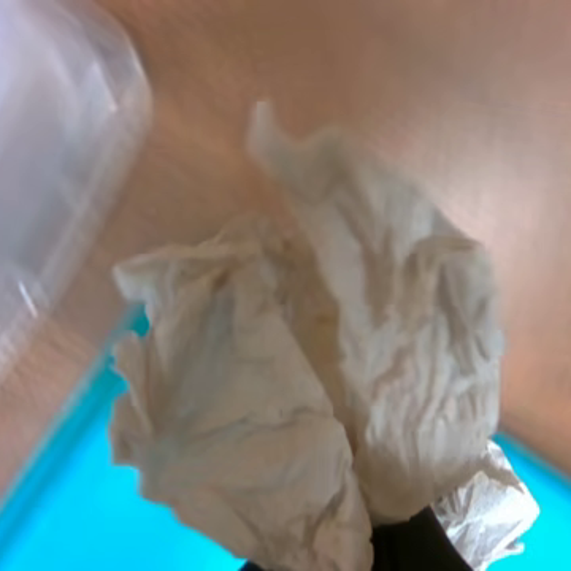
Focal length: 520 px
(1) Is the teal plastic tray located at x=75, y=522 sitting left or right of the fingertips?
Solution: Left
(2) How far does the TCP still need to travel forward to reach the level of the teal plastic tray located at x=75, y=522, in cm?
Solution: 11.2 cm
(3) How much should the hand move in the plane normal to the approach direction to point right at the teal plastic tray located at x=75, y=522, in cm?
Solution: 14.7 cm left and 15.3 cm down
